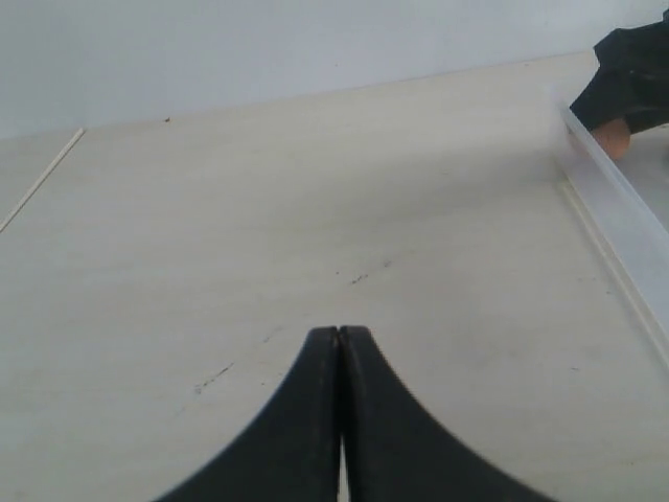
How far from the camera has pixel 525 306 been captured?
0.33m

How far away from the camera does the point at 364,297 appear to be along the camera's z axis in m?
0.36

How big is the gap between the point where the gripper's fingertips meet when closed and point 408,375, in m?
0.19

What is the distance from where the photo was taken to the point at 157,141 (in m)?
0.62

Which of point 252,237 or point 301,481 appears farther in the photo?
point 252,237

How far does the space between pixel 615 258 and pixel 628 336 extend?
0.07 meters

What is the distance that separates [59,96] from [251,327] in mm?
485

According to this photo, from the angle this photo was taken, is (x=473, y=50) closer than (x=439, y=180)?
No

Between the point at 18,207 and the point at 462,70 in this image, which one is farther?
the point at 462,70

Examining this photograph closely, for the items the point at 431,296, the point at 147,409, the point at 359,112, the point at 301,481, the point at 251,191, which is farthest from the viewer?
the point at 359,112

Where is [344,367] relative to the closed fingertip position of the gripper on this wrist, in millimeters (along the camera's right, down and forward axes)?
(1, -6, -23)

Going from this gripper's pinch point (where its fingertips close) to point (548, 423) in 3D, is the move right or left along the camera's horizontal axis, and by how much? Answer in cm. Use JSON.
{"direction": "right", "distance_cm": 10.8}

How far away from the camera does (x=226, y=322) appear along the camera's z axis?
0.36m

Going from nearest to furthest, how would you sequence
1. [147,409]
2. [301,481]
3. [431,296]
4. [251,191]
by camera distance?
[301,481]
[147,409]
[431,296]
[251,191]

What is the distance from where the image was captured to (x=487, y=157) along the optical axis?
0.48 meters

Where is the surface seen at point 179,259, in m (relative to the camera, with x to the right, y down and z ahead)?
(-0.127, 0.026, 0.426)

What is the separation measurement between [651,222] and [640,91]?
0.10m

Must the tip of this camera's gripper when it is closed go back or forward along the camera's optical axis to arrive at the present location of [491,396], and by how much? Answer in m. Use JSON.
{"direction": "forward", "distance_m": 0.161}

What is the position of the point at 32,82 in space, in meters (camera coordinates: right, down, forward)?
(-0.373, -0.181, 0.648)

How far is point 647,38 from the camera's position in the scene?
35.4 cm

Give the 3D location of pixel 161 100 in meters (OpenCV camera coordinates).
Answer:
(-0.219, -0.163, 0.663)

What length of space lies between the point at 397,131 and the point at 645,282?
295 mm

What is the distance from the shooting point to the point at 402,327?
1.080 ft

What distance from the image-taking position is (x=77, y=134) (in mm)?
672

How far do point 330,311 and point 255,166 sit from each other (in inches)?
9.12

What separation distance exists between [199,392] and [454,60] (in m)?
0.51

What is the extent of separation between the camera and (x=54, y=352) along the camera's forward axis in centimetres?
36.2
